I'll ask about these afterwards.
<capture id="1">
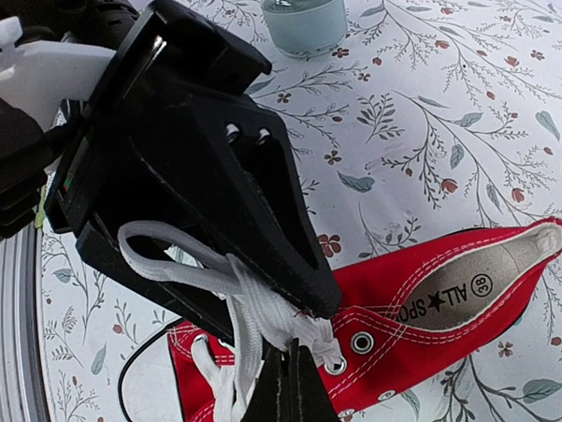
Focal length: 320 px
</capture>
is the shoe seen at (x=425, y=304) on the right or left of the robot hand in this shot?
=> right
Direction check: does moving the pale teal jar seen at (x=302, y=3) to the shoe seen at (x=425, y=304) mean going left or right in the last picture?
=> right
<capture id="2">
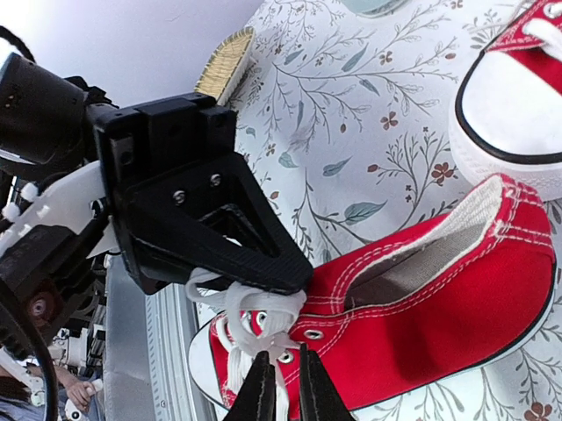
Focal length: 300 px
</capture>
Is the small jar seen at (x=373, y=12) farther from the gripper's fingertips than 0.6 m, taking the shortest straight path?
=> nope
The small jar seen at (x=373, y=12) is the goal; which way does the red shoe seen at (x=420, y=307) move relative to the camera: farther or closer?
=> farther
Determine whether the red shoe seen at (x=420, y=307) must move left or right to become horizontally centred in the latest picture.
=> left
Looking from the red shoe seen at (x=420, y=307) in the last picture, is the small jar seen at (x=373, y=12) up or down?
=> up
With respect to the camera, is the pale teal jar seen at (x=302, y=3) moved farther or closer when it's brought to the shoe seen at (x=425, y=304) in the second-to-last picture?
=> closer
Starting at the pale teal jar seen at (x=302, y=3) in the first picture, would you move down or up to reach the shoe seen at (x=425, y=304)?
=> down
